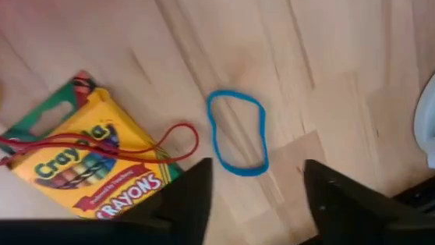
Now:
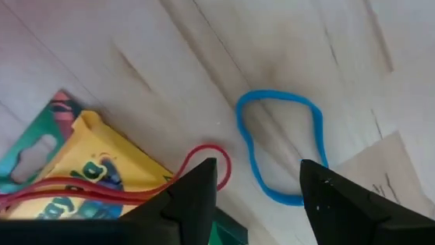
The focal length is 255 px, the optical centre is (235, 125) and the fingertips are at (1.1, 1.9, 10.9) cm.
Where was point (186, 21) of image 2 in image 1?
[181, 37]
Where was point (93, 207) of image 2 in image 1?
[94, 160]
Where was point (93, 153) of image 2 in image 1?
[101, 119]
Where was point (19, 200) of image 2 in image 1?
[37, 148]
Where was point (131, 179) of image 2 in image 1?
[126, 141]
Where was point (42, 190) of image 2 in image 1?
[56, 142]
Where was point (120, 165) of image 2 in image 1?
[120, 130]
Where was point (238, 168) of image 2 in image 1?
[203, 144]
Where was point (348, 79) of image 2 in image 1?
[285, 91]
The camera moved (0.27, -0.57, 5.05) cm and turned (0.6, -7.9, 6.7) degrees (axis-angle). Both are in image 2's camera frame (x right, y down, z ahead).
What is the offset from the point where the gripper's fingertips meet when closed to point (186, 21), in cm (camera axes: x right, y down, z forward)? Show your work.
Same point in image 1: (181, 37)
Lens distortion: small
Without the rotation = (181, 37) rotated by (-0.6, 7.9, -6.7) degrees = (208, 47)
Parallax in y = 47 - 21 = 26 px
Pixels from centre = 47 - 125 = -78 px
Depth = (focal length * move down - pixels from centre * move ahead) / parallax = (255 * (-0.57) - (-78) * 5.05) / 26 = (-145.35 - (-393.9)) / 26 = 248.55 / 26 = 9.6 cm
Right of the camera = (x - centre x) * depth / focal length = (186 - 235) * 9.6 / 255 = -1.8 cm
Down from the camera = (y - centre y) * depth / focal length = (21 - 125) * 9.6 / 255 = -3.9 cm
From the fingertips = (right, down, depth) - fingertips = (-1.8, -3.9, 9.6) - (1.1, 1.9, 10.9) = (-2.9, -5.8, -1.3) cm
Between the fingers? no
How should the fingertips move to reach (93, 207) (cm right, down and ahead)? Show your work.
Same point in image 1: (94, 160)
Lens distortion: small
Without the rotation = (94, 160) rotated by (-0.6, 7.9, -6.7) degrees = (141, 174)
Parallax in x = 141 - 93 = 48 px
Pixels from centre = 141 - 235 = -94 px
Depth = (focal length * move right - pixels from centre * move ahead) / parallax = (255 * 0.27 - (-94) * 5.05) / 48 = (68.85 - (-474.7)) / 48 = 543.55 / 48 = 11.3 cm
Right of the camera = (x - centre x) * depth / focal length = (93 - 235) * 11.3 / 255 = -6.3 cm
Down from the camera = (y - centre y) * depth / focal length = (207 - 125) * 11.3 / 255 = 3.6 cm
From the fingertips = (right, down, depth) - fingertips = (-6.3, 3.6, 11.3) - (1.1, 1.9, 10.9) = (-7.4, 1.7, 0.4) cm
Between the fingers? no
